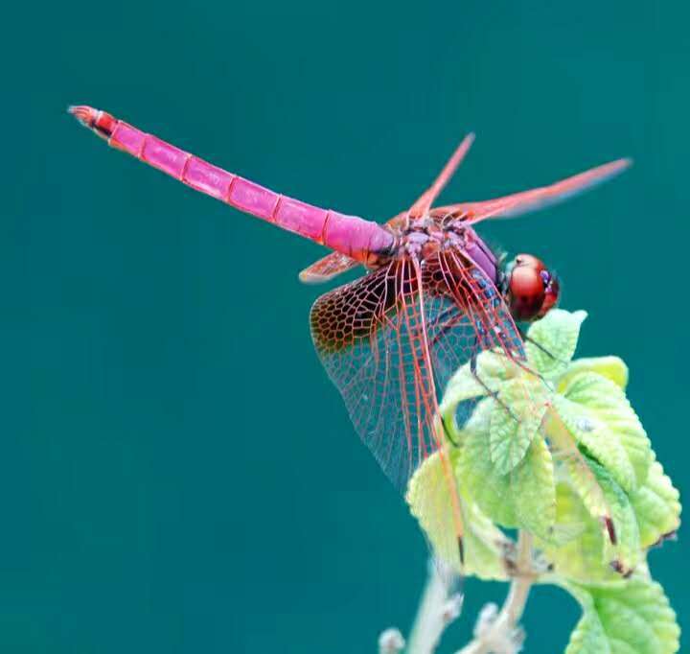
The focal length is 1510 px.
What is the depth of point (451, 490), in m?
0.10
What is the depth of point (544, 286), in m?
0.11
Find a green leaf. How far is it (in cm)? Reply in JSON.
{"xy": [510, 487], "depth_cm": 9.7}
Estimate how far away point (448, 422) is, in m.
0.10
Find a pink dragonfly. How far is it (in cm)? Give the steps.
Location: (396, 294)
Edge pixels: (74, 106), (522, 360)
Size in pixels = sqrt((522 - 74)**2 + (360 - 106)**2) = 515 px
True size ~ 3.7 cm
Depth = focal length * true size / size in pixels = 1510 * 3.7 / 515 = 10.8 cm
